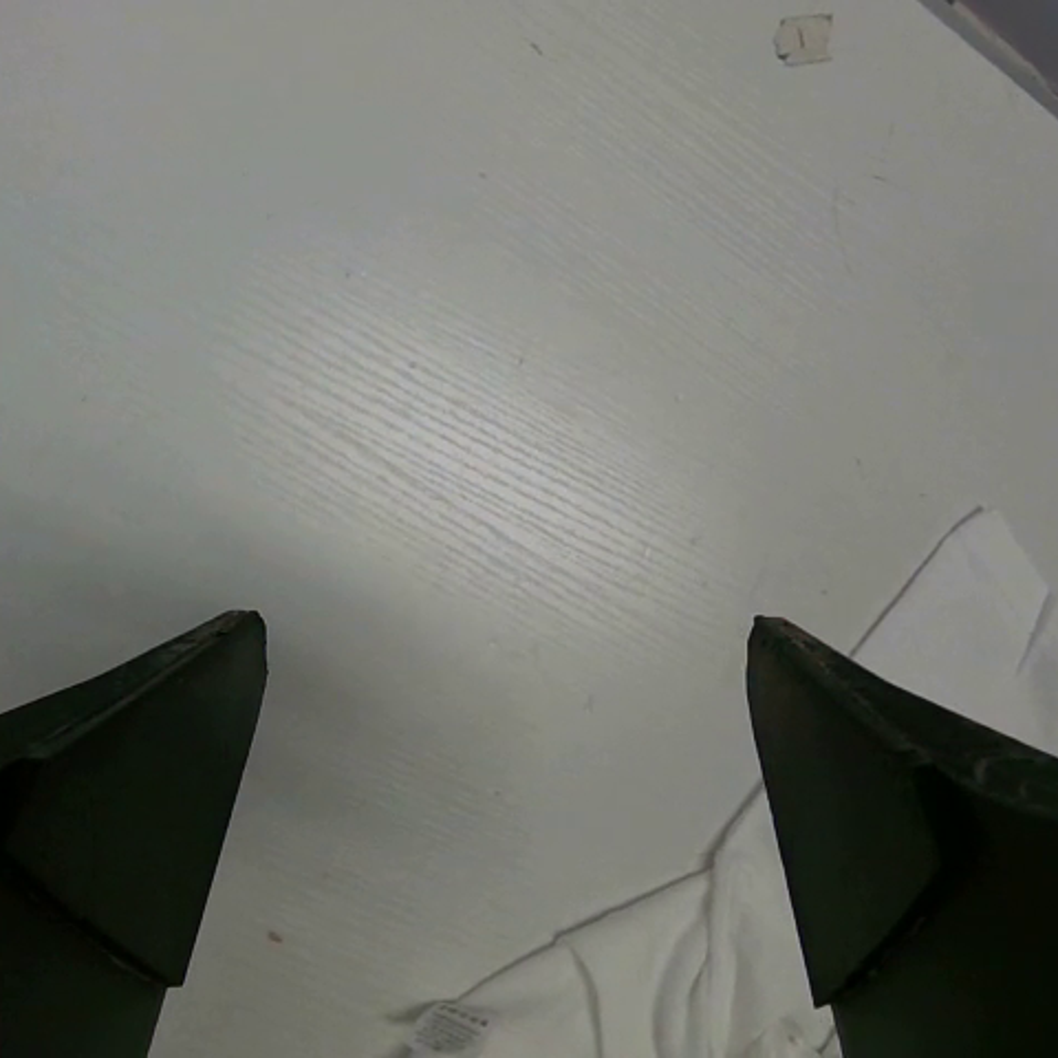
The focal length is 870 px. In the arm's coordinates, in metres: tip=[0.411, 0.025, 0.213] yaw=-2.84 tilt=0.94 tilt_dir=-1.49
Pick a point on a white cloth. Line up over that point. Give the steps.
White cloth: at (688, 970)
Where the gripper would land: (375, 589)
Gap right in the image ≈ 0.136 m
Gap up in the image ≈ -0.168 m
Image right, in the arm's axes = (cos(yaw), sin(yaw)) = (cos(-2.84), sin(-2.84)) = (-0.955, -0.297)
Image up, in the arm's axes = (-sin(yaw), cos(yaw)) = (0.297, -0.955)
Move = gap right × image right + gap up × image up = 0.136 × (-0.955, -0.297) + (-0.168) × (0.297, -0.955) = (-0.180, 0.120) m
Goal = tip + move = (0.411, 0.025) + (-0.180, 0.120) = (0.231, 0.145) m
Distance to move = √((-0.180)² + 0.120²) = 0.216 m
Lined up already (within 0.02 m)? 0.216 ≥ 0.02, so no
